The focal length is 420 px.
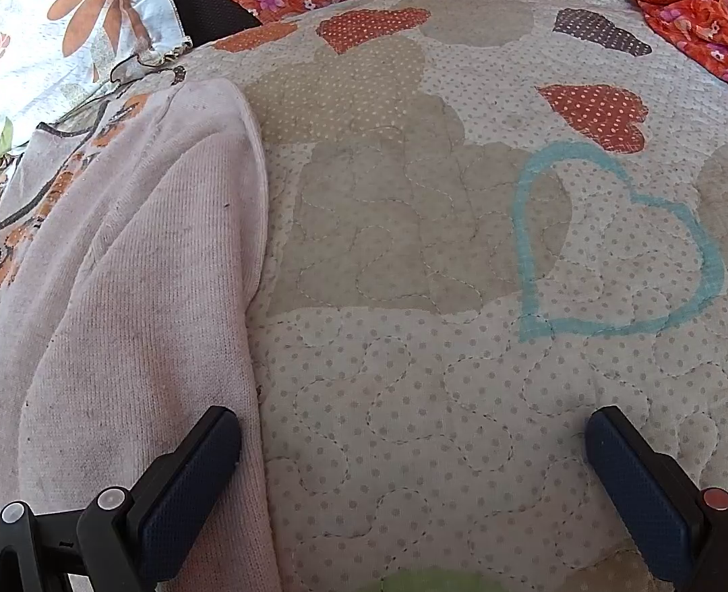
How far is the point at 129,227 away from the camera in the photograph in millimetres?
142

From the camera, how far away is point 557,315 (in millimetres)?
118

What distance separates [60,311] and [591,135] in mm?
239

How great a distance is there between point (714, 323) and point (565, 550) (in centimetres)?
8.9

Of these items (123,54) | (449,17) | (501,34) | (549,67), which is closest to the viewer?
(549,67)

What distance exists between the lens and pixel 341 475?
0.10 meters

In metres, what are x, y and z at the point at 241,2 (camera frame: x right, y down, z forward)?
(-0.146, -0.318, 0.358)

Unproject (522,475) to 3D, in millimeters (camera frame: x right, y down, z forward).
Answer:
(39, 47, 94)

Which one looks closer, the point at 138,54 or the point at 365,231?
the point at 365,231

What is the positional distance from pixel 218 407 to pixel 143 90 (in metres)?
0.32

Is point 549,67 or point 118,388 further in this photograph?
point 549,67

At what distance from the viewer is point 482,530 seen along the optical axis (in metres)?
0.09

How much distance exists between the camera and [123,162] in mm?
197

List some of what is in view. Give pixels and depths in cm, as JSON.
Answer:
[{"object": "quilted heart-pattern bedcover", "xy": [456, 365], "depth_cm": 11.6}]

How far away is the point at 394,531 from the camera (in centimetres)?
9.2

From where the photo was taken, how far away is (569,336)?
4.45 inches

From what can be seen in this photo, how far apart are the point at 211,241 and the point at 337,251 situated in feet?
0.15

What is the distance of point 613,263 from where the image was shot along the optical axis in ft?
0.40
